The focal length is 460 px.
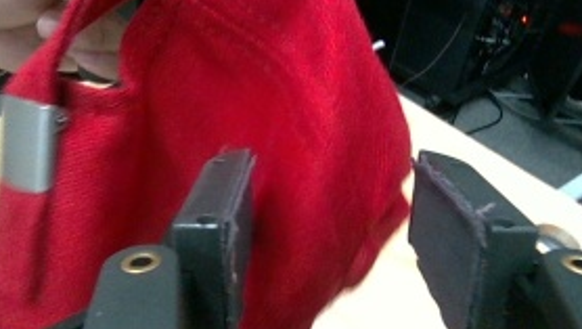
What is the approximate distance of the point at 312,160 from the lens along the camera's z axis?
0.123 metres

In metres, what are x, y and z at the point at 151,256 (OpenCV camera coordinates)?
(-0.021, 0.014, 0.069)

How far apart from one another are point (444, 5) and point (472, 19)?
108mm

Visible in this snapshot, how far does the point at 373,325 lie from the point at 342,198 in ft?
0.972

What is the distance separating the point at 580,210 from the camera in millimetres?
543

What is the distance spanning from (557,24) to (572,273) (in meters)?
2.157

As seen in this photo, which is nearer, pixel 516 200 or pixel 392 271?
pixel 392 271

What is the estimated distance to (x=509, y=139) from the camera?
1.813m

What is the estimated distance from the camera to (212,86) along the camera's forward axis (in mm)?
128

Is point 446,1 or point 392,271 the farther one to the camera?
point 446,1

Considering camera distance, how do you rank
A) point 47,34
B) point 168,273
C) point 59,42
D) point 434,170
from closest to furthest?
point 168,273, point 434,170, point 59,42, point 47,34

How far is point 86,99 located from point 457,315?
0.335 ft

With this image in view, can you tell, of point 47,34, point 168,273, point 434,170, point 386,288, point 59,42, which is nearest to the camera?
point 168,273

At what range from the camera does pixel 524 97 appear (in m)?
2.041

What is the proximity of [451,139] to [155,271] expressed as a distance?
619mm

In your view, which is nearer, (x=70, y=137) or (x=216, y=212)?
(x=216, y=212)

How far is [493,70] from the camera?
1982mm

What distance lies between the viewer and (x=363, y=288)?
41.6 centimetres

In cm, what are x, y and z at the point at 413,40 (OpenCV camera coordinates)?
(47.1, -47.5, 175.5)

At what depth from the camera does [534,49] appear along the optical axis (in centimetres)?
202.7

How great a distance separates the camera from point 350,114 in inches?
4.78

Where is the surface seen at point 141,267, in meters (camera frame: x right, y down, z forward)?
(-0.023, 0.015, 0.068)

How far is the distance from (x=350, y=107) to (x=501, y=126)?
6.436 ft
